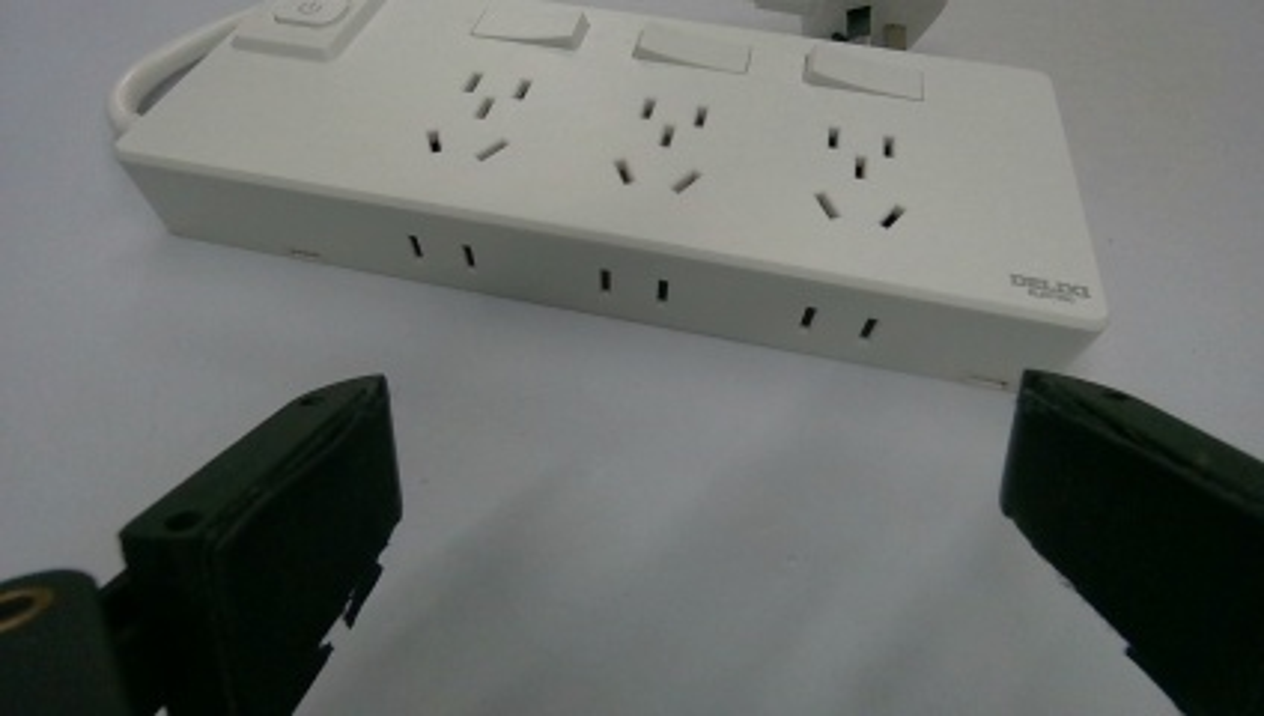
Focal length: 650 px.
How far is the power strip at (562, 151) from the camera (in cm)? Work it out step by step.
Physical span: about 21.3 cm
Edge pixels: (176, 85), (1090, 242)
Apparent span = sqrt((1090 - 176)^2 + (242 - 85)^2) = 927 px
Depth = focal length * physical span / apparent span = 650 * 21.3 / 927 = 14.9 cm
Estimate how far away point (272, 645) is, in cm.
6.4
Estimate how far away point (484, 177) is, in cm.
14.1
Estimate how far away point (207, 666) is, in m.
0.058
